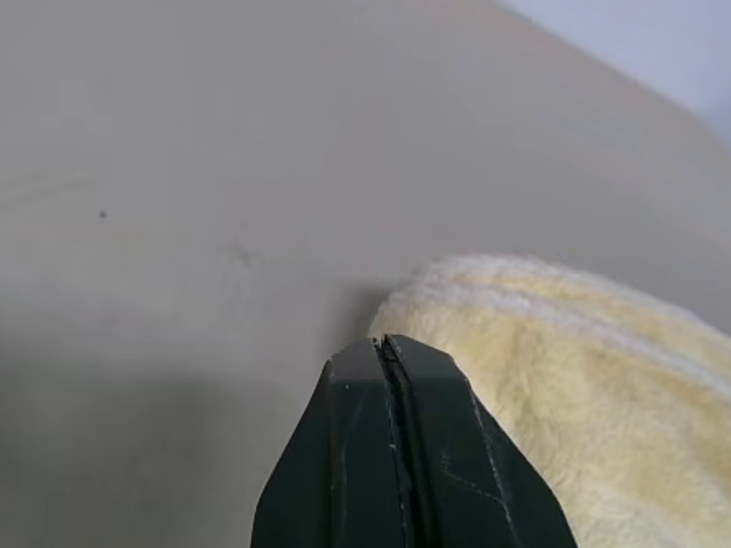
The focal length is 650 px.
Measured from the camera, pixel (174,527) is 122 millimeters away.
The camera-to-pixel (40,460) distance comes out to 118 millimeters.
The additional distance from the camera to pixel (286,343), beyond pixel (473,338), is 25 millimeters.
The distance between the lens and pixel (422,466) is 66 millimeters.
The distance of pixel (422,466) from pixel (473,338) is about 87 millimeters.
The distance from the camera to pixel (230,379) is 157 millimeters.
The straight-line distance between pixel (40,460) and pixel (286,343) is 72 millimeters.
